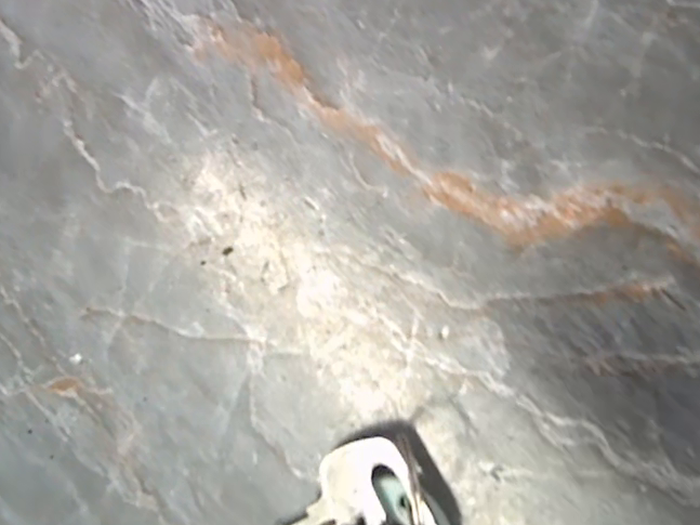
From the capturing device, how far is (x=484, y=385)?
0.445 ft

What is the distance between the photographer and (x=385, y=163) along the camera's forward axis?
135mm

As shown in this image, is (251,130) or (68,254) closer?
(251,130)

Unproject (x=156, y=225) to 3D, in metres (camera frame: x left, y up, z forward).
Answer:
(0.041, 0.008, 0.157)

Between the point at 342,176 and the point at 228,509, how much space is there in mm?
72

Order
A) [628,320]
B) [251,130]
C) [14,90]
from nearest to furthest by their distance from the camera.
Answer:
[628,320], [251,130], [14,90]

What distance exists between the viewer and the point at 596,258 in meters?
0.123

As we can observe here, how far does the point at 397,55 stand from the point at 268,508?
91mm

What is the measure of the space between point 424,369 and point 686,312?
0.047 m

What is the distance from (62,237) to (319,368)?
6.7 cm

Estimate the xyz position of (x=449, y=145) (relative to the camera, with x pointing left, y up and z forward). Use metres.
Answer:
(-0.018, 0.020, 0.129)

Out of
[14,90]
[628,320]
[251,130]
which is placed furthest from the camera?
[14,90]

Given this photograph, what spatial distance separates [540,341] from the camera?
0.130m

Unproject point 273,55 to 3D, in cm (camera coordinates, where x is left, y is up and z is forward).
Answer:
(1.5, 3.8, 13.9)

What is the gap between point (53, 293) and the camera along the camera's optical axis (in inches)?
6.77

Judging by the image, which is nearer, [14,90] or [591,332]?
[591,332]

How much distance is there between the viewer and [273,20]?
138 millimetres

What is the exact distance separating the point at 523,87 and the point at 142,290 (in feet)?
0.298

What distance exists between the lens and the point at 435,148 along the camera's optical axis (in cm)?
13.0

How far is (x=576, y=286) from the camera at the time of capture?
0.126m

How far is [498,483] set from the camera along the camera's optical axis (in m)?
0.138

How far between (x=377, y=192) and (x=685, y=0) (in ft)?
0.198

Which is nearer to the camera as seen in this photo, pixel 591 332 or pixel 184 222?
pixel 591 332
